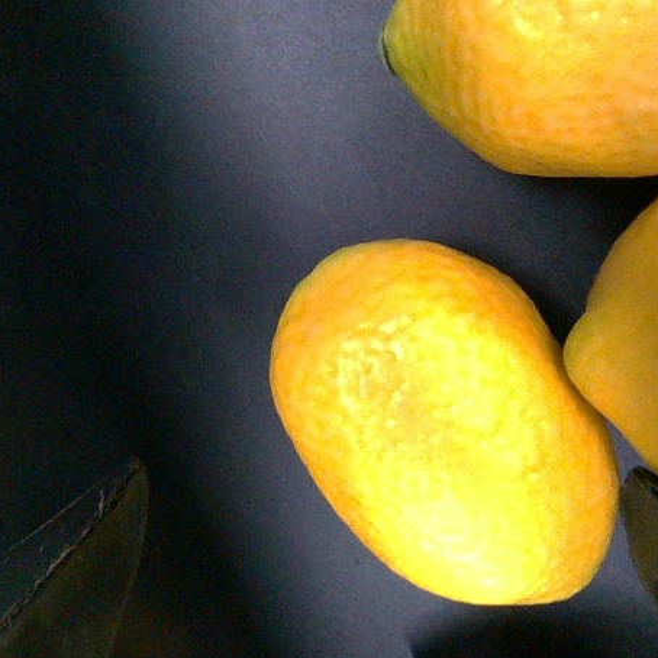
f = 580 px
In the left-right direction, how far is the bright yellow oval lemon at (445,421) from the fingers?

It's 10 millimetres to the right.

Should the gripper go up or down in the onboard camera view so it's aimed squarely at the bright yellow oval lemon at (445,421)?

Up, toward the bright yellow oval lemon at (445,421).

